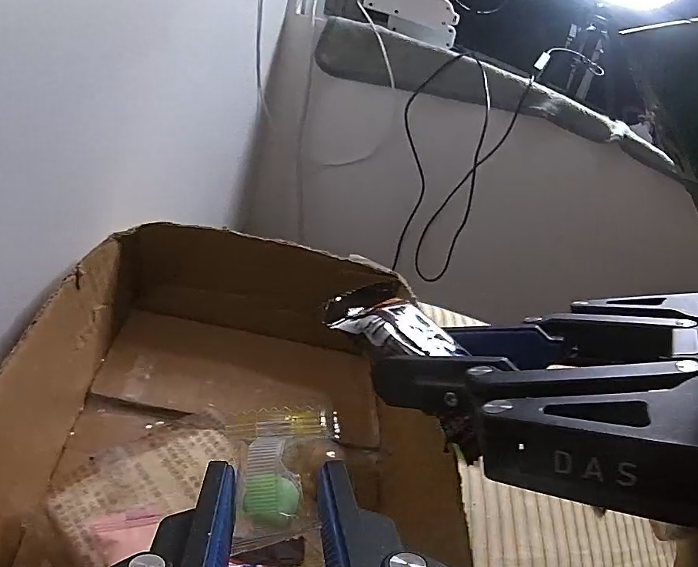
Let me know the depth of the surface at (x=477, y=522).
I'd estimate 8.4 in.
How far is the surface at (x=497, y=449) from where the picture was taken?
Depth: 3.9 in.
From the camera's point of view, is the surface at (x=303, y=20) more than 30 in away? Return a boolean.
False
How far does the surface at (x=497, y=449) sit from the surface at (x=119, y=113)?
~9.7 in
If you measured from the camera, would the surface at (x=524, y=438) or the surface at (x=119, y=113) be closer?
The surface at (x=524, y=438) is in front.
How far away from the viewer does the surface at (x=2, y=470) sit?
I'd say 5.0 in.
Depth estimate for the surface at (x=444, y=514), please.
The camera is 6.0 in from the surface at (x=444, y=514).
